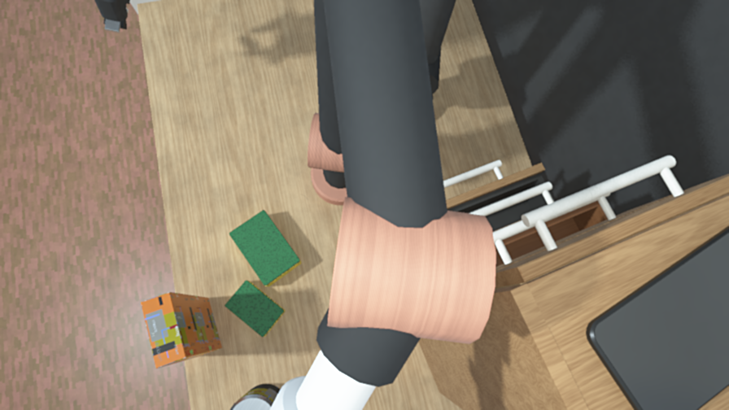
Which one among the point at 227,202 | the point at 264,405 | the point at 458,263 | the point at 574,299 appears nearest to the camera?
the point at 458,263

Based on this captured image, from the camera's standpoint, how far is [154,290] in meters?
1.615

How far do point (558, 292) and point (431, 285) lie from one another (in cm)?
11.0

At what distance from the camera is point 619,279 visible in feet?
0.955

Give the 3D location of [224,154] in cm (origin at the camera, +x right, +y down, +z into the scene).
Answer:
(-26.8, -9.6, 79.7)

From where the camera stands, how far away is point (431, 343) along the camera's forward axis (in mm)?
620

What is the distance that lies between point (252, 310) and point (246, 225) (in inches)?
5.69

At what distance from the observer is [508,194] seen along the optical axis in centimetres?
67.0

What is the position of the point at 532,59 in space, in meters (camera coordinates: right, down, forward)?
(0.330, -0.285, 0.819)

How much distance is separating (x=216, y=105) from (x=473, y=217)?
697mm

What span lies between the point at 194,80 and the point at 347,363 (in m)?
0.748

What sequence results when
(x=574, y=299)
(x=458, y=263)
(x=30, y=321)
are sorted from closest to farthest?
(x=458, y=263), (x=574, y=299), (x=30, y=321)

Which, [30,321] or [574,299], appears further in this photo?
[30,321]

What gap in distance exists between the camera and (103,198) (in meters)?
1.695

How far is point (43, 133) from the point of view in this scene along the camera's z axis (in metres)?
1.751

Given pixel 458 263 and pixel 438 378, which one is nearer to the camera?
pixel 458 263

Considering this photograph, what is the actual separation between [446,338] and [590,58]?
602 millimetres

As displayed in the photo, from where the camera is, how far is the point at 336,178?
70.4 centimetres

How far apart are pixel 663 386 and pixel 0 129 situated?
2303 mm

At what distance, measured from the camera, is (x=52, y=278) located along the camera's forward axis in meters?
1.603

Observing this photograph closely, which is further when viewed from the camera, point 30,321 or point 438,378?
point 30,321

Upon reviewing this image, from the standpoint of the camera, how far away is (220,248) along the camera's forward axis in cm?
75.1

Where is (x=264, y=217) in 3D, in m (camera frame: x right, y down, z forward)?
(-0.177, 0.022, 0.733)
